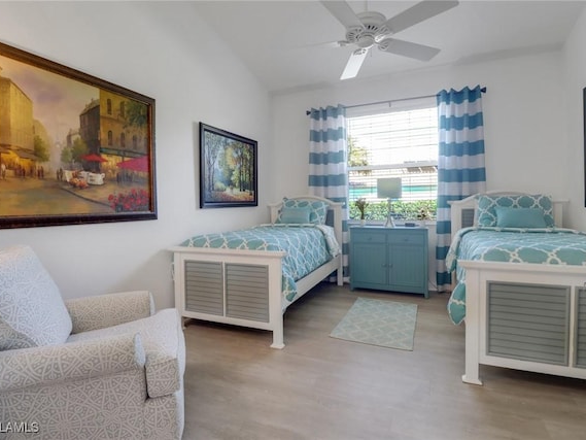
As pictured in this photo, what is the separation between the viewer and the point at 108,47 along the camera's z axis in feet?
7.45

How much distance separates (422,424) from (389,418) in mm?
154

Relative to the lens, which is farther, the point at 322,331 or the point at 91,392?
the point at 322,331

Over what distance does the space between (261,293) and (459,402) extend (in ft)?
4.73

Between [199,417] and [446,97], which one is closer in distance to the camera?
[199,417]

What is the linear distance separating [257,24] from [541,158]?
341 centimetres

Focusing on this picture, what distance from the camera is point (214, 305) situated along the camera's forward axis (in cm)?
257

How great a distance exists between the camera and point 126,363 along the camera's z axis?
1142mm

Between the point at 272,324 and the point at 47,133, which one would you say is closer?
the point at 47,133

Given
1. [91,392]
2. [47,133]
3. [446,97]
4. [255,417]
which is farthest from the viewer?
[446,97]

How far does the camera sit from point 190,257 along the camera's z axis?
2.63 meters

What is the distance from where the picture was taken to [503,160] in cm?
350

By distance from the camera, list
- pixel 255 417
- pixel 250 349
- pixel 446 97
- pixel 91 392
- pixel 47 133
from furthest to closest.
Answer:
1. pixel 446 97
2. pixel 250 349
3. pixel 47 133
4. pixel 255 417
5. pixel 91 392

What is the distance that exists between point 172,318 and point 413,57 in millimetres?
2674

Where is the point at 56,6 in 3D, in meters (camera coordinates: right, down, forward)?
(-1.48, -1.34, 1.94)

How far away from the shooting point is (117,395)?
1.17 m

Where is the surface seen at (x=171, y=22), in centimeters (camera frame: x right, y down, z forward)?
(-111, -181, 281)

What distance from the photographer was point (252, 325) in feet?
8.00

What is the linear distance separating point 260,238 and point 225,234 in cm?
42

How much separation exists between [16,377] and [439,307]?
3270 mm

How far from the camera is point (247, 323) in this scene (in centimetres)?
246

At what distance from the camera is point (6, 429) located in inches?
43.1

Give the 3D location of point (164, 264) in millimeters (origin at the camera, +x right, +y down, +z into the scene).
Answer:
(-1152, 396, 2755)
